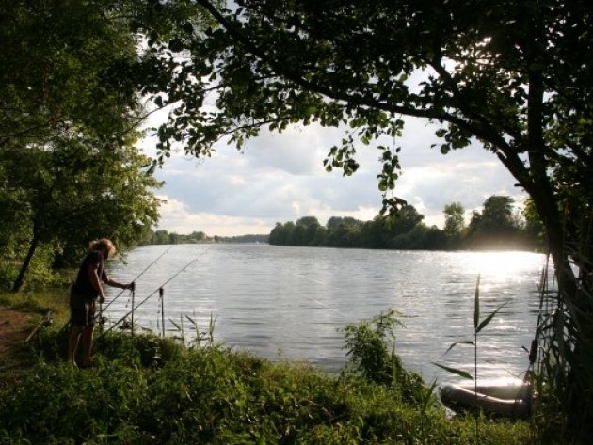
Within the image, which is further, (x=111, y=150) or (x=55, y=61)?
(x=55, y=61)

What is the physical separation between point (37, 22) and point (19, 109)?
108 inches

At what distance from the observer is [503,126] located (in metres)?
6.63

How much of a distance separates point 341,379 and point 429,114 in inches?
219

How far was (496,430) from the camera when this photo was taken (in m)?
7.29

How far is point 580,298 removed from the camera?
14.8 feet

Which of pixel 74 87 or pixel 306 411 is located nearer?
pixel 306 411

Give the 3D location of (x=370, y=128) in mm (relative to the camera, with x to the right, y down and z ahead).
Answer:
(1026, -1307, 7668)

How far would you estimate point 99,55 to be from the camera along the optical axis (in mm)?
9977

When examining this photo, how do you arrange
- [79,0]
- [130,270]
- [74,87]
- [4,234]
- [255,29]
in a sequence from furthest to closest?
[130,270] > [4,234] > [74,87] > [79,0] > [255,29]

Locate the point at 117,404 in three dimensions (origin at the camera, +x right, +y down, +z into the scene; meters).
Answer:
(-2.10, 2.13, 6.47)

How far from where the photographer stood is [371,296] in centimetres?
3938

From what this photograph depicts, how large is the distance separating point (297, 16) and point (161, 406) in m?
4.82

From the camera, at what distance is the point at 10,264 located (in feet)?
91.2

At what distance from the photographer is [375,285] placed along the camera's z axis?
48.2m

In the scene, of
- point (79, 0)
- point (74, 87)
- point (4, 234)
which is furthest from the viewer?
point (4, 234)

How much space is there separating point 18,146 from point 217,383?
13181 millimetres

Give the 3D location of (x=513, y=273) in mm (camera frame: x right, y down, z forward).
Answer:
(27288, 6393, 69438)

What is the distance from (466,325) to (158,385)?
920 inches

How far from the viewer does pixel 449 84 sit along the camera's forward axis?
19.5 ft

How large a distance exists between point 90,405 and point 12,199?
16.4 meters

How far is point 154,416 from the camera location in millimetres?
6207

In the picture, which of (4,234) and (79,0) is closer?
(79,0)
